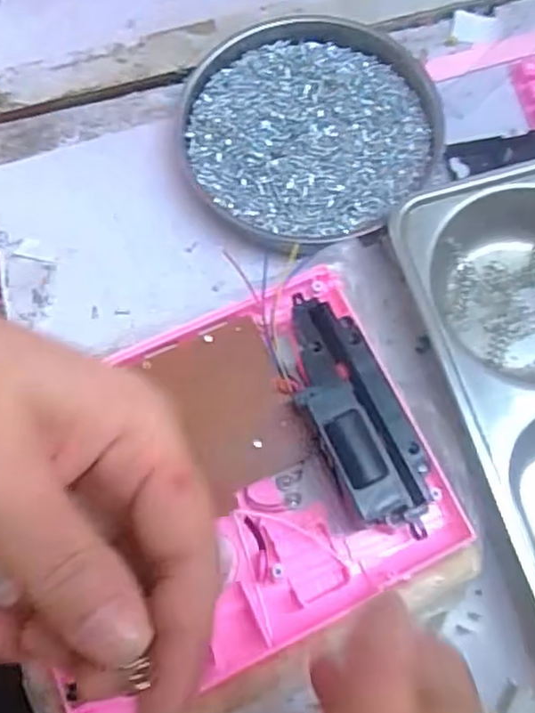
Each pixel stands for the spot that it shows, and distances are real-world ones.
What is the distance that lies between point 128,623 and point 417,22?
36.7cm

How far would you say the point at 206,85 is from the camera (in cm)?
36.4

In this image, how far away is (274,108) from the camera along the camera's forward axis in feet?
1.210

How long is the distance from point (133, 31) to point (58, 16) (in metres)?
0.047

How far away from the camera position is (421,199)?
315mm

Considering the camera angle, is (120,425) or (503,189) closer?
(120,425)

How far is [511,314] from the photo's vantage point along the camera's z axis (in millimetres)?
331

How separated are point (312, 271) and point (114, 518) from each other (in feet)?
0.505

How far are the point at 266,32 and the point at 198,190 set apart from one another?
0.326ft

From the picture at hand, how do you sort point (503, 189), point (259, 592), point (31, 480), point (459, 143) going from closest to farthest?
point (31, 480) < point (259, 592) < point (503, 189) < point (459, 143)

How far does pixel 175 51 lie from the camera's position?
38.5 cm

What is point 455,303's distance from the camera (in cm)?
33.4

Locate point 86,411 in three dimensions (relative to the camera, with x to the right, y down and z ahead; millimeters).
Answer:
(-47, 14, 180)

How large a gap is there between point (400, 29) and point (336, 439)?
0.268 metres

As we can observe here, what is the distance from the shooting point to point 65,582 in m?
0.163

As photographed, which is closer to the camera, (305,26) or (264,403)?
(264,403)

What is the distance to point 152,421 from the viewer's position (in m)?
0.185

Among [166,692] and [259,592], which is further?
[259,592]

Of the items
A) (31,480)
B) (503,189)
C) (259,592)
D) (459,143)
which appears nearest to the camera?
(31,480)

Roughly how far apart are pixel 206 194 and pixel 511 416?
0.190 metres

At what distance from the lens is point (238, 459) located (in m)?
0.280

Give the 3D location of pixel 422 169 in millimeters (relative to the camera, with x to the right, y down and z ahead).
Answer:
(82, -99, 350)

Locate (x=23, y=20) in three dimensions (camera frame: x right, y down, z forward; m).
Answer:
(-0.144, -0.199, 0.400)
